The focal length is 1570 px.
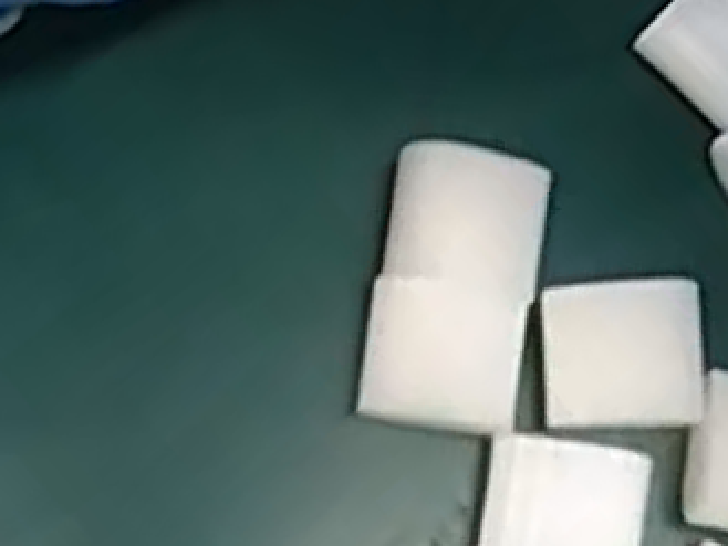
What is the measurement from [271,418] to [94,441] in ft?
0.14

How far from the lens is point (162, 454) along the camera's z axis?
0.38m

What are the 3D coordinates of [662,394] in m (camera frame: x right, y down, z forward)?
(0.070, 0.029, 0.376)

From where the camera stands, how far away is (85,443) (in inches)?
14.87

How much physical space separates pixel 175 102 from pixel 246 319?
58 mm

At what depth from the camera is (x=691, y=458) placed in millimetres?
375

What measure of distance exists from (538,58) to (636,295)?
68 mm

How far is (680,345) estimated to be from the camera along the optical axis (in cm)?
37.3

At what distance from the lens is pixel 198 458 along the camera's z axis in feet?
1.24

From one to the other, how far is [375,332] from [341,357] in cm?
1.5

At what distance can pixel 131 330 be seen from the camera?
1.257ft

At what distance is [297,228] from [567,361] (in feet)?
0.24

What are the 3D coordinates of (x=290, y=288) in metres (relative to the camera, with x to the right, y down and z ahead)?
(-0.018, 0.004, 0.385)

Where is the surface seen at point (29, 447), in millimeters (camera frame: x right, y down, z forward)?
(-82, 43, 376)

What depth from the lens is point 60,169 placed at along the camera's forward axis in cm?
38.7

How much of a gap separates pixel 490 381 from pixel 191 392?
0.07 m

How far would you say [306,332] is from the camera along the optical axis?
0.38m

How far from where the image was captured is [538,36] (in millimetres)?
404
